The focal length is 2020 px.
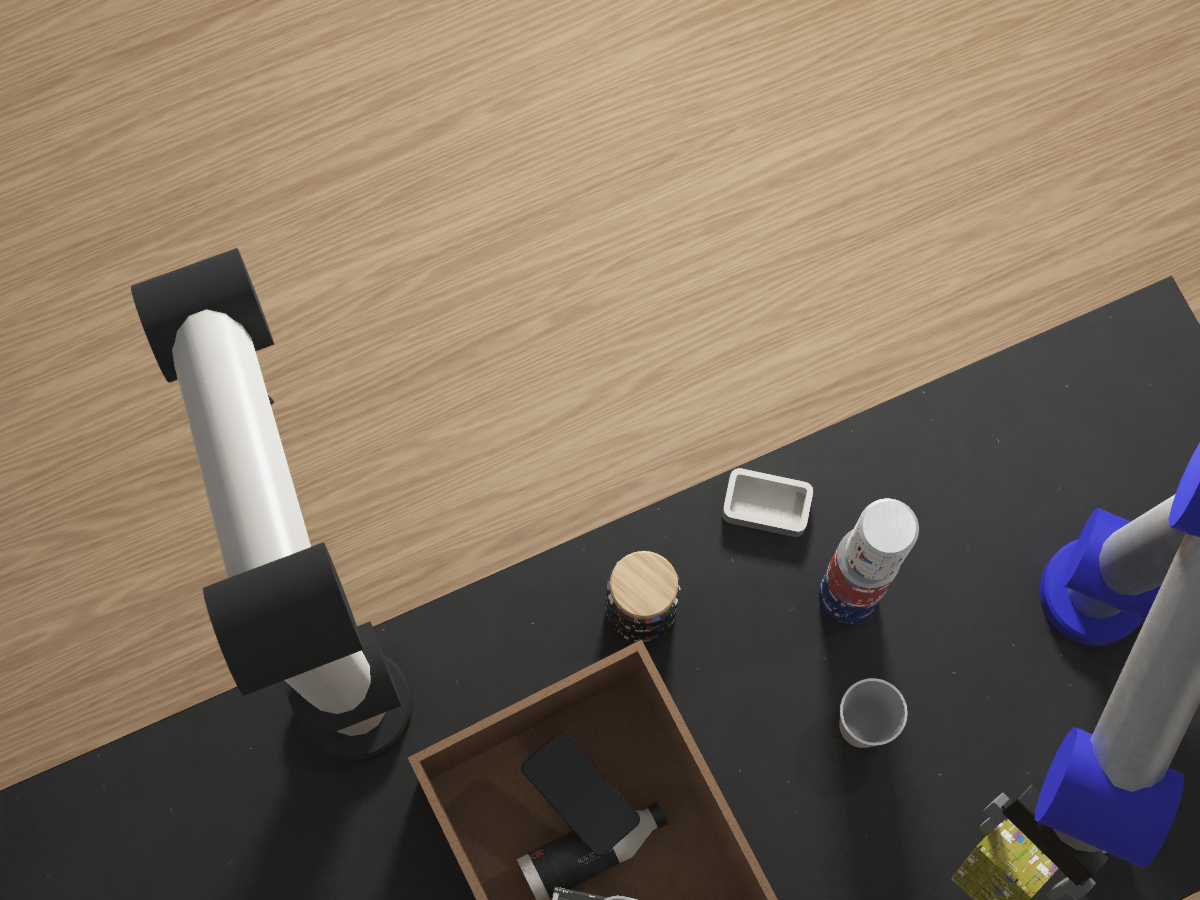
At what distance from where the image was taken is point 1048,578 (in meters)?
2.50

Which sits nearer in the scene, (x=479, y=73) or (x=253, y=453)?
(x=253, y=453)

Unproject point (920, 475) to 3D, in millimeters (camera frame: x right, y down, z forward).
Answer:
(408, 32, 2573)

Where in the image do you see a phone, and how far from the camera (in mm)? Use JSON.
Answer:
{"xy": [580, 793], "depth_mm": 2369}

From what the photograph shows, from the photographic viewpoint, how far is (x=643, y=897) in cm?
242.1

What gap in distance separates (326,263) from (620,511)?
70.6 cm

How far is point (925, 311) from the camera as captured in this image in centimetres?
364.4

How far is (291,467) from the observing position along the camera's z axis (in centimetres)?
355.6

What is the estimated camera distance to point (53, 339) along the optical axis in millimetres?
3620

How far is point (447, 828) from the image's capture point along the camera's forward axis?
2.28 metres

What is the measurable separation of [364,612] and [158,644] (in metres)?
0.36

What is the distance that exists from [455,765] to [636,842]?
0.793 feet

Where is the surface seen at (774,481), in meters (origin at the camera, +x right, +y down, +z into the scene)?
(0.220, 0.040, 2.539)

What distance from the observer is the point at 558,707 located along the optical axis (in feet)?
7.98

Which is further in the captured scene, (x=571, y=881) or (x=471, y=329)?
(x=471, y=329)

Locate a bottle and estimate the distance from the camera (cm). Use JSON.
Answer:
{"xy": [578, 860], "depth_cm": 237.4}

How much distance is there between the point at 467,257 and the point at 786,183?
602 millimetres

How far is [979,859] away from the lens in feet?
7.32

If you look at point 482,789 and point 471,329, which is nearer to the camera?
point 482,789
